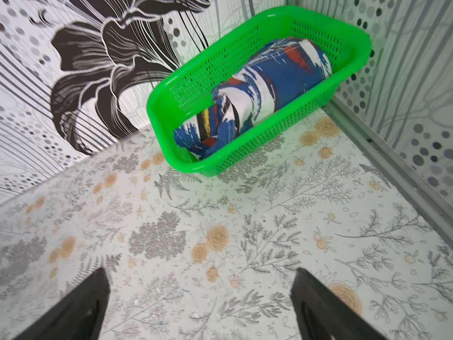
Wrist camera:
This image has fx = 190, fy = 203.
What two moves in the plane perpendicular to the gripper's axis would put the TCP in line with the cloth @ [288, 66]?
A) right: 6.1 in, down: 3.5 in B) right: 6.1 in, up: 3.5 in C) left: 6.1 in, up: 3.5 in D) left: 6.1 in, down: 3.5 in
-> B)
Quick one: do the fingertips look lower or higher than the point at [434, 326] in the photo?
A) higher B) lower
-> A)
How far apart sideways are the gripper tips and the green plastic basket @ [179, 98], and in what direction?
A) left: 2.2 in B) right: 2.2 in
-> A)
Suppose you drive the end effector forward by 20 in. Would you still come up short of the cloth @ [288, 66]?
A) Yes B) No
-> B)
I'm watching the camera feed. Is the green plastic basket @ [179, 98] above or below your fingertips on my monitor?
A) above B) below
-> A)
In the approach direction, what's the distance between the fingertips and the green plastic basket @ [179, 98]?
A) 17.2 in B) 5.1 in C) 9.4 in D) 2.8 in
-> A)
